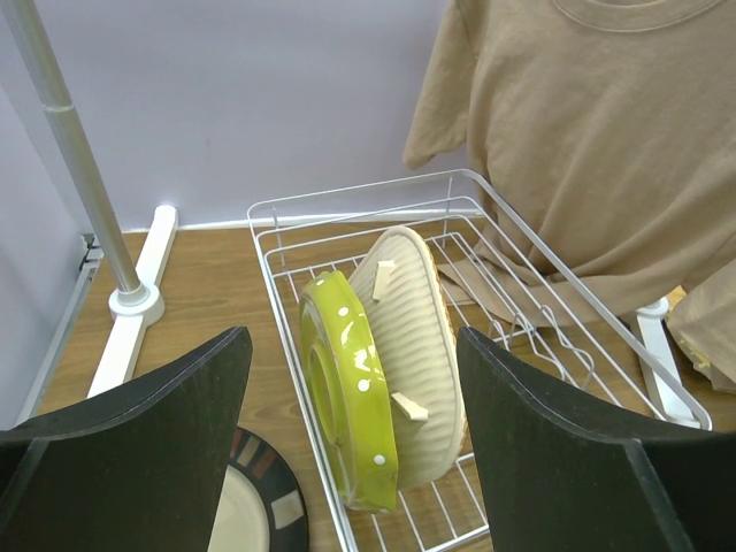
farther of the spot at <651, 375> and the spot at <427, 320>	the spot at <651, 375>
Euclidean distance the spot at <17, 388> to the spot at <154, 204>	29.5 cm
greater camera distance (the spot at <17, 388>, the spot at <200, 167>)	the spot at <200, 167>
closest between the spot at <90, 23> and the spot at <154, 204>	the spot at <90, 23>
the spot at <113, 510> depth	7.3 cm
